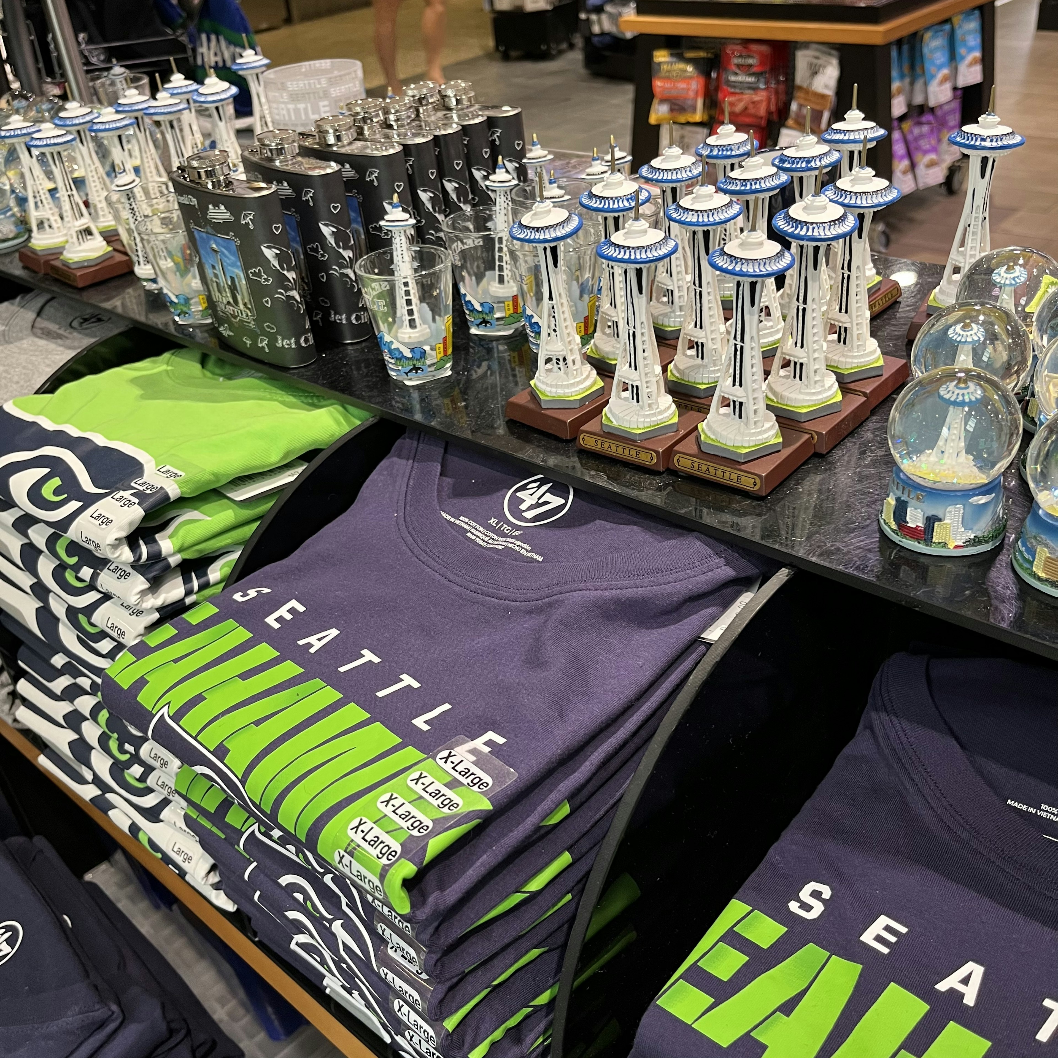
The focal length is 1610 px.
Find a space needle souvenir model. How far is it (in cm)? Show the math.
Position in the image: (809, 320)
Endpoints: (818, 449), (820, 169)
Apparent size = sqrt((820 - 818)^2 + (449 - 169)^2) = 280 px
Real size: about 13.0 cm
Distance from the camera = focal length * real size / apparent size = 1610 * 13.0 / 280 = 74.8 cm
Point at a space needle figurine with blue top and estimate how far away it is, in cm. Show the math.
Position in the image: (613, 218)
Endpoints: (602, 370), (615, 146)
Apparent size = sqrt((615 - 602)^2 + (370 - 146)^2) = 224 px
Real size: about 11.1 cm
Distance from the camera = focal length * real size / apparent size = 1610 * 11.1 / 224 = 79.8 cm
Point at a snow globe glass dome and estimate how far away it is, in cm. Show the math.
Position in the image: (950, 463)
Endpoints: (935, 553), (965, 367)
Apparent size = sqrt((965 - 935)^2 + (553 - 367)^2) = 188 px
Real size: about 8.0 cm
Distance from the camera = focal length * real size / apparent size = 1610 * 8.0 / 188 = 68.5 cm
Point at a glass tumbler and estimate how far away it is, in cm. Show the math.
Position in the image: (410, 312)
Endpoints: (389, 251), (423, 381)
Apparent size = sqrt((423 - 389)^2 + (381 - 251)^2) = 134 px
Real size: about 7.2 cm
Distance from the camera = focal length * real size / apparent size = 1610 * 7.2 / 134 = 86.5 cm
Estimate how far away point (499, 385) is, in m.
0.871
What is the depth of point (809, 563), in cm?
70.0
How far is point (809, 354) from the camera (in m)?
0.754
